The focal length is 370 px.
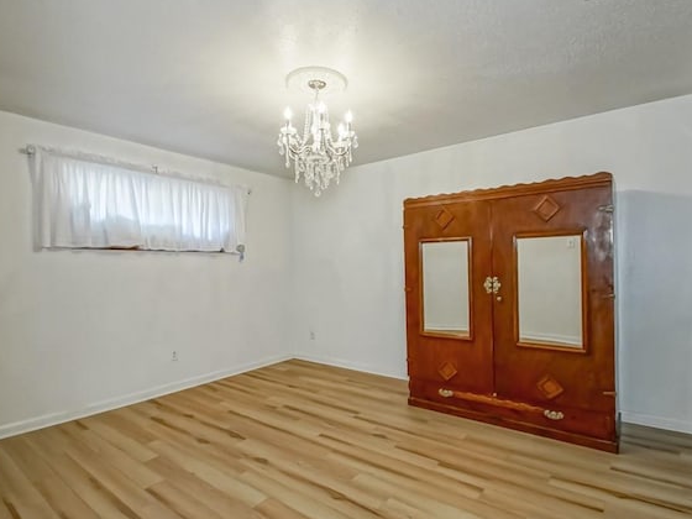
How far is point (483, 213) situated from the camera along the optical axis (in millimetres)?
2862

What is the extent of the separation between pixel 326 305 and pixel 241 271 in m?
1.13

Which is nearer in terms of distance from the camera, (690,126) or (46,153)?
(690,126)

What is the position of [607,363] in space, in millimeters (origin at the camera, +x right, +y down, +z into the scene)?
(1700, 679, 2359)

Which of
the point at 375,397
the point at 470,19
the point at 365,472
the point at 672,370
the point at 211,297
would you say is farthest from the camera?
the point at 211,297

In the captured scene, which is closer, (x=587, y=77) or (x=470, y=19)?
(x=470, y=19)

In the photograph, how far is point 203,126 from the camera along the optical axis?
3181mm

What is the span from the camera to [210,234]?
416cm

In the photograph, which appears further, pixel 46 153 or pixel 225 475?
pixel 46 153

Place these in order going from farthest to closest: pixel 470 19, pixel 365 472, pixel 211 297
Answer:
pixel 211 297 > pixel 365 472 > pixel 470 19

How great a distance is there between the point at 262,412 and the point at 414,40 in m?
2.96

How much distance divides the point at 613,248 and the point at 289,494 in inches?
97.2

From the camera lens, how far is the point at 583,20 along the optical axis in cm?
177

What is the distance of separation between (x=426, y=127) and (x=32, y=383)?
379 cm

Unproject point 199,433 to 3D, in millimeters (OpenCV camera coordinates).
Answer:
(-1091, 1301, 2829)

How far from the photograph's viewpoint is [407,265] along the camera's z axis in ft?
10.8

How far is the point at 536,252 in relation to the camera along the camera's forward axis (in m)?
2.69

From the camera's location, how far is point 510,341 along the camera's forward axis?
8.95ft

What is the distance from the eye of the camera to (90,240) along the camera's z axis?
3267 millimetres

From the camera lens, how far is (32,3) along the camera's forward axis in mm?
1691

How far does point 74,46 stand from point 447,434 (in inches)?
130

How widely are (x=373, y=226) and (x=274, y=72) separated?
2311 millimetres

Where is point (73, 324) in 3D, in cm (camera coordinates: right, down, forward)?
(-227, 54, 319)
